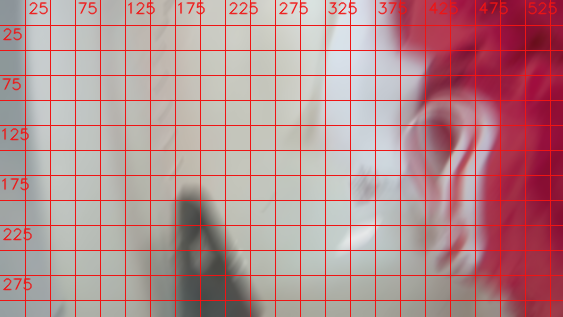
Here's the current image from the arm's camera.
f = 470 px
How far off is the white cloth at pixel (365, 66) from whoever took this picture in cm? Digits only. 21.0
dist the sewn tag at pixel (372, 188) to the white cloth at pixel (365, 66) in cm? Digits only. 5.3
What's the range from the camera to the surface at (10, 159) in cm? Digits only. 18.7
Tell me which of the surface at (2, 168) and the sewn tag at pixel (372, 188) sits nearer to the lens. surface at (2, 168)
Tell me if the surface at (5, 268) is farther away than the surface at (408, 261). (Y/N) N
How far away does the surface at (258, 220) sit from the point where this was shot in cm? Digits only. 20.7
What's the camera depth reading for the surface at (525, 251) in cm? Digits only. 19.7
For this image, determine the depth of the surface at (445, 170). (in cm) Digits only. 20.4
